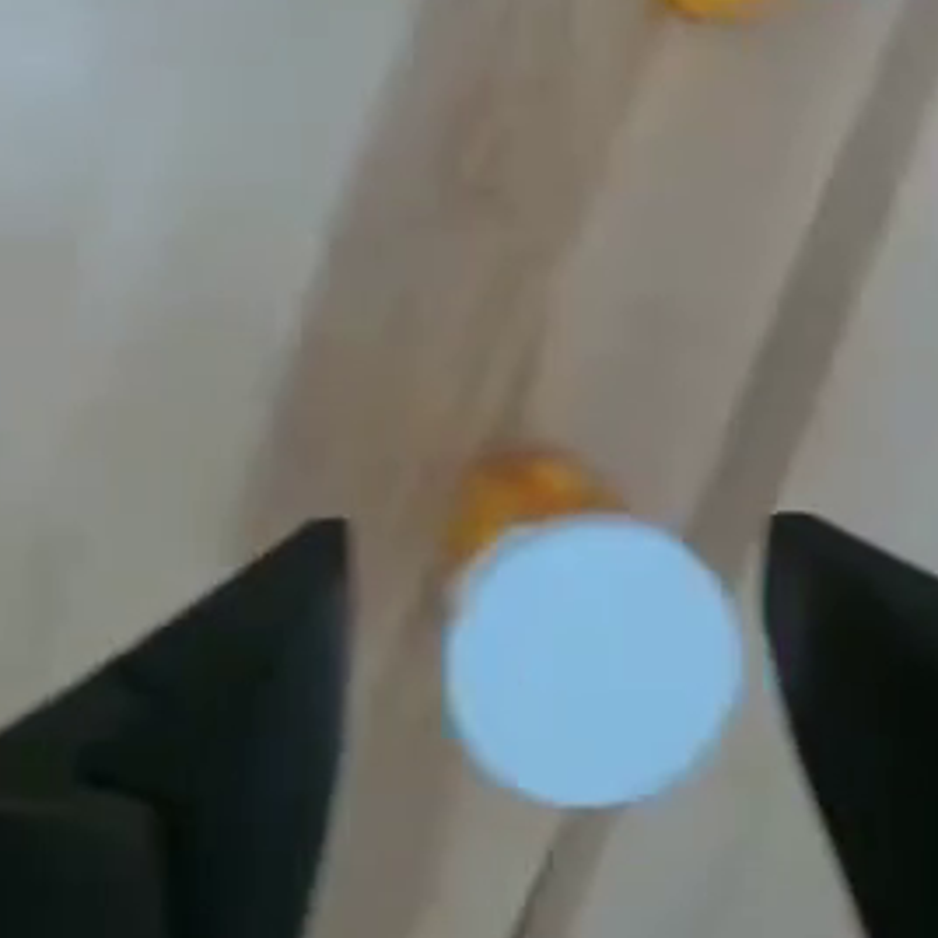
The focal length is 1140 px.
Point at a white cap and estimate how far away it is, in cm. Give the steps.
Location: (593, 635)
Edge pixels: (446, 682), (740, 640)
Size in pixels = sqrt((740 - 446)**2 + (682 - 640)**2) = 297 px
True size ~ 4.7 cm
Depth = focal length * true size / size in pixels = 1140 * 4.7 / 297 = 18.0 cm
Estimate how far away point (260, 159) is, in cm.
22.3
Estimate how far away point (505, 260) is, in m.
0.231
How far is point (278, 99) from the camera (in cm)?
22.1
